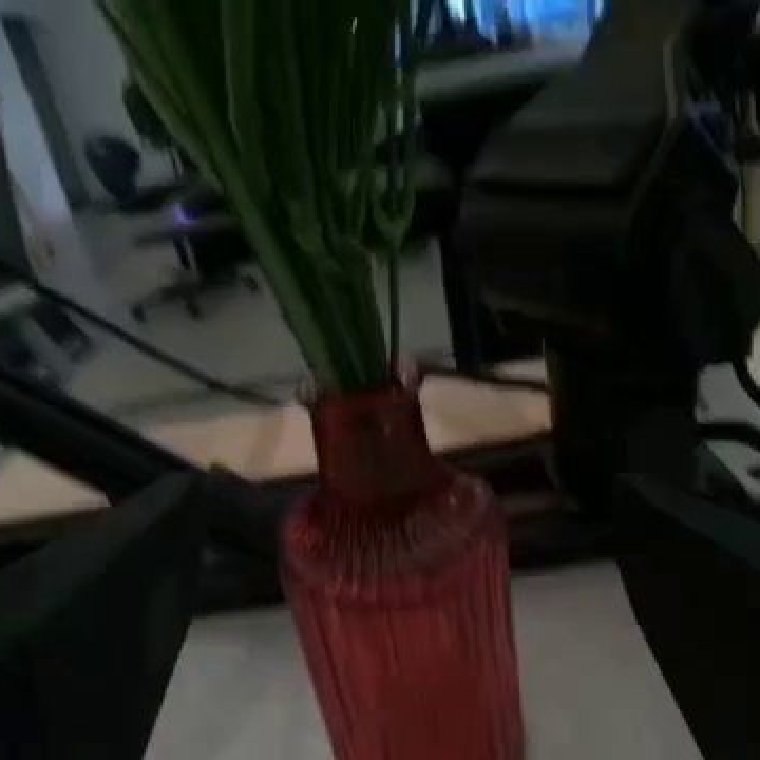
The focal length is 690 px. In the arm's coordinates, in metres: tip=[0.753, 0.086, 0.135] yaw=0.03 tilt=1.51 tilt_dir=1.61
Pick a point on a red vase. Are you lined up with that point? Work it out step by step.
Red vase: at (395, 615)
Where the gripper would land if it went straight down: below the image
Error right in the image ≈ -0.011 m
Error up in the image ≈ 0.029 m
Image right, in the arm's axes = (cos(yaw), sin(yaw)) = (cos(0.03), sin(0.03)) = (1.000, 0.030)
Image up, in the arm's axes = (-sin(yaw), cos(yaw)) = (-0.030, 1.000)
Move = error right * image right + error up * image up = -0.011 * (1.000, 0.030) + 0.029 * (-0.030, 1.000) = (-0.012, 0.029) m
New position = tip + move = (0.753, 0.086) + (-0.012, 0.029) = (0.741, 0.115) m
Length of the move = sqrt((-0.012)^2 + 0.029^2) = 0.031 m
Lined up (within 0.02 m)? 0.031 >= 0.02, so no
